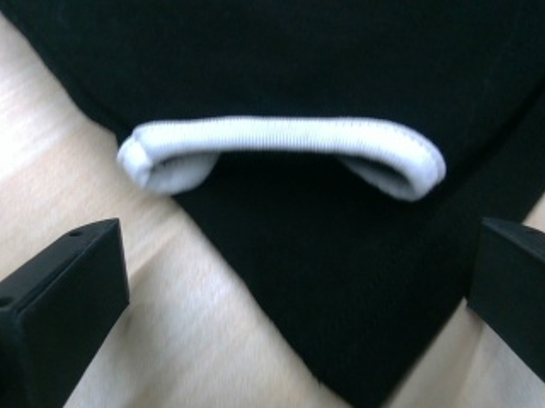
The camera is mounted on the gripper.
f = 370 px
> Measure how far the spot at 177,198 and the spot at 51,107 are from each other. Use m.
Just about 0.074 metres.
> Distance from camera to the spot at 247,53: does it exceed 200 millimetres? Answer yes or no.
No
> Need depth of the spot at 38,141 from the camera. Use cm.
The spot at 38,141 sits about 12.9 centimetres away.
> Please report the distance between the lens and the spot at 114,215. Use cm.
Around 11.6 centimetres.
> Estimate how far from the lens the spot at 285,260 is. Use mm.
91 millimetres, roughly.
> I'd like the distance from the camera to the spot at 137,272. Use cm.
Roughly 10.8 centimetres from the viewpoint.
